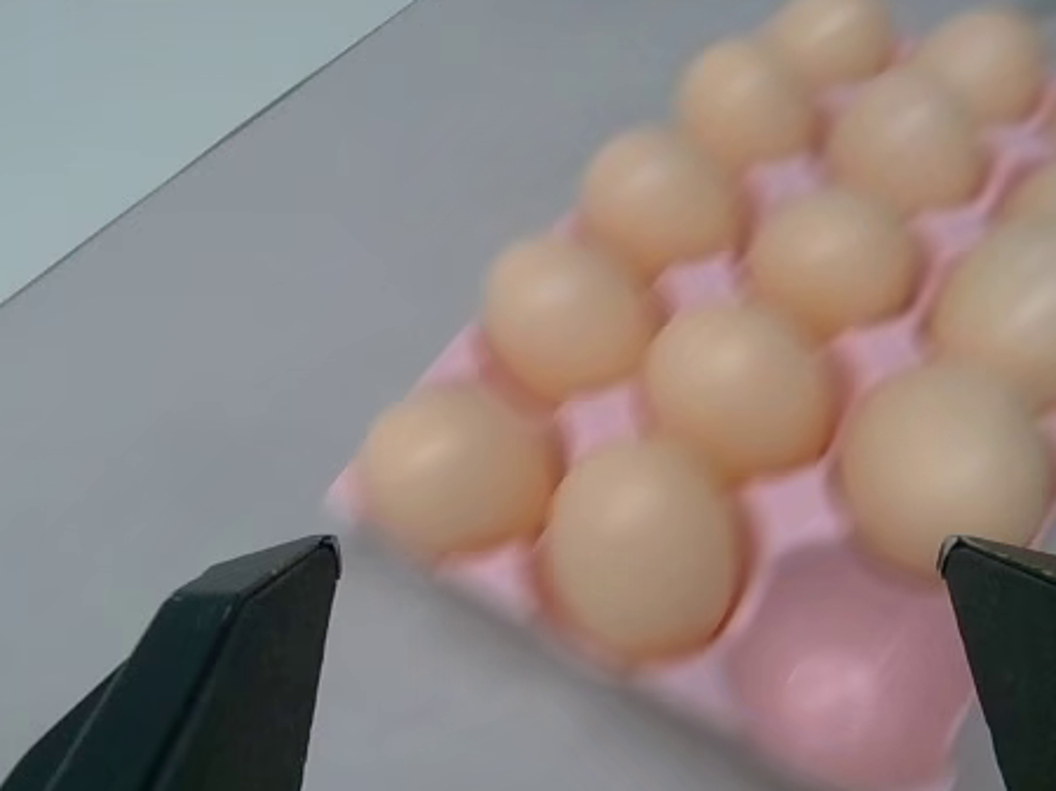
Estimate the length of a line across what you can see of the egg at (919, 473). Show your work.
True span: about 3.6 cm
Endpoints: (846, 498), (1037, 433)
Span in the image = sqrt((1037 - 846)^2 + (498 - 433)^2) = 202 px
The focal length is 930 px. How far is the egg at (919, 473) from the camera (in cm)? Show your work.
Distance from the camera = focal length * true span / span in the image = 930 * 3.6 / 202 = 16.6 cm
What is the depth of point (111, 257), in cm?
29.7
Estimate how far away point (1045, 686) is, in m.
0.084
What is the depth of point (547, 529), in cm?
18.1
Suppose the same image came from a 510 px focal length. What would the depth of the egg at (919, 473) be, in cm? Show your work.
Distance from the camera = focal length * true span / span in the image = 510 * 3.6 / 202 = 9.1 cm
